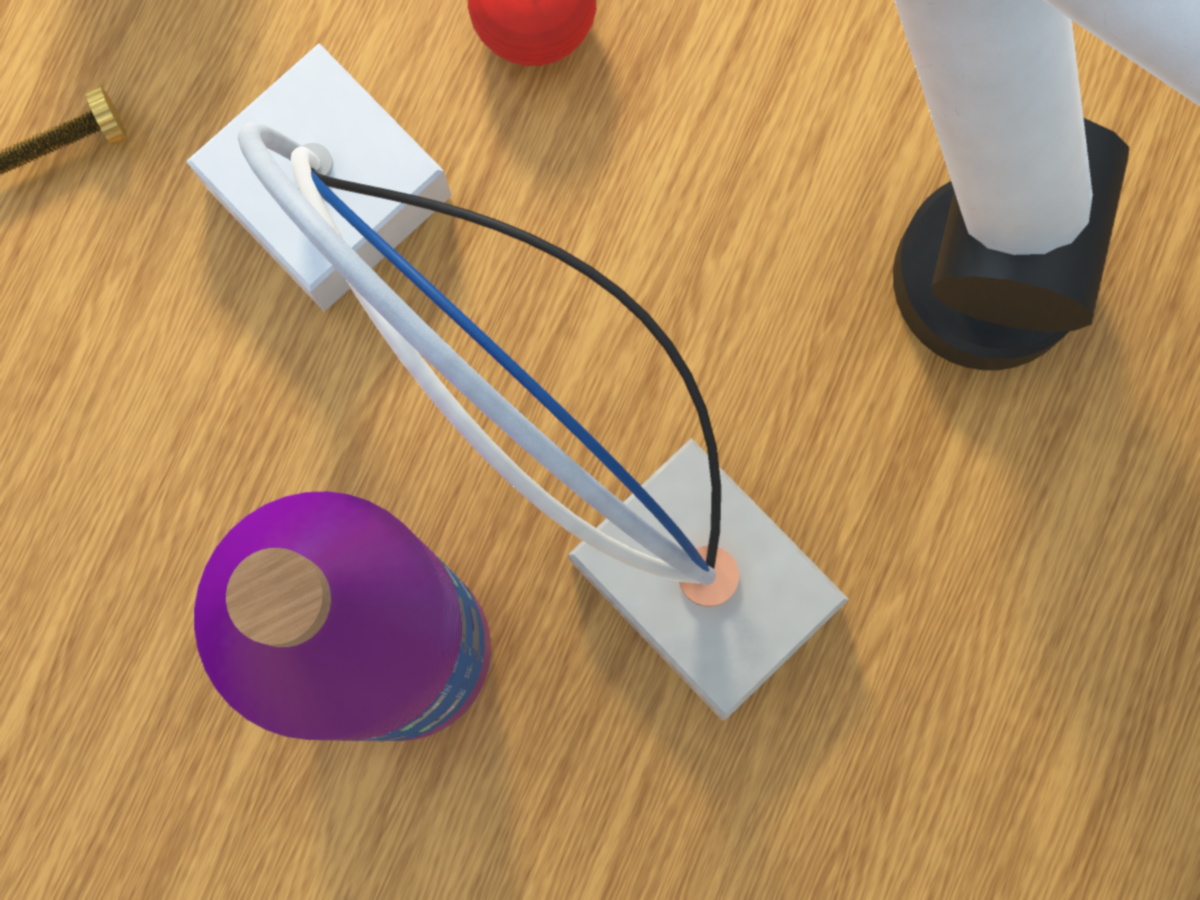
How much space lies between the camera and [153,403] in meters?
0.878

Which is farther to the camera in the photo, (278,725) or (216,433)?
(216,433)

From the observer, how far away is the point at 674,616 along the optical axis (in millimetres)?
825

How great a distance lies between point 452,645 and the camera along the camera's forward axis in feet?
2.211

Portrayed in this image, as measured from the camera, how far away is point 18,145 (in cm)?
88.2

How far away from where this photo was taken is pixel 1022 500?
2.835ft

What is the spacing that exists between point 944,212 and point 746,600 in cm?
21.0

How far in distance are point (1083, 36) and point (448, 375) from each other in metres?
0.455

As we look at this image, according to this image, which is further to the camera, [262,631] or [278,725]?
[278,725]

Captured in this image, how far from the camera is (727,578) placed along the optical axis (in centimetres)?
82.2

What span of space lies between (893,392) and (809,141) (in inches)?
5.31

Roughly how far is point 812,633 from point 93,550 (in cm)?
35.1

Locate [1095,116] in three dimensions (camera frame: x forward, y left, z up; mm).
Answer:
(896, -250, 168)

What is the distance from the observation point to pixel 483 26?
34.01 inches

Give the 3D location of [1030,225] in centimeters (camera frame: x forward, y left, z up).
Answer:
(71.5, -17.3, 9.0)

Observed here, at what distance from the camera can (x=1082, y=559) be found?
85.9cm

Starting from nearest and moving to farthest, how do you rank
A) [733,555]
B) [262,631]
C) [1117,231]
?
[262,631] < [733,555] < [1117,231]
